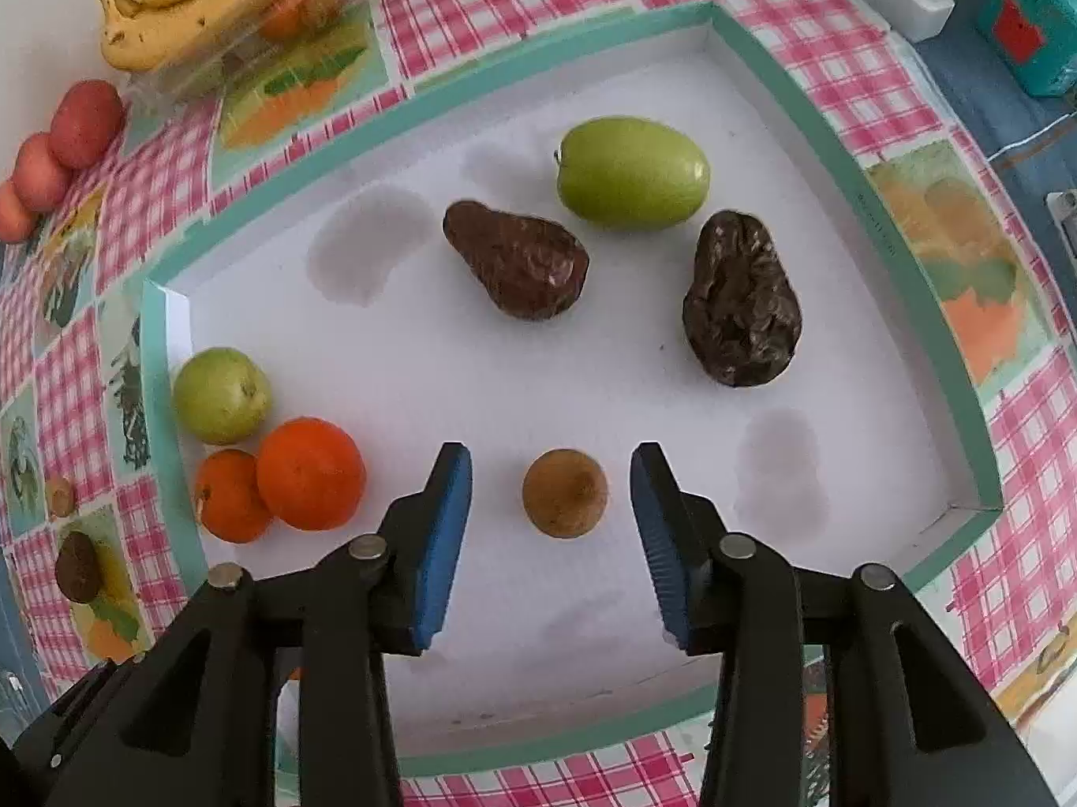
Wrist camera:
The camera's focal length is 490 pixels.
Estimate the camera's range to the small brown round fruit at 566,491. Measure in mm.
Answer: 134
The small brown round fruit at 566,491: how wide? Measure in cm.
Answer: 2.6
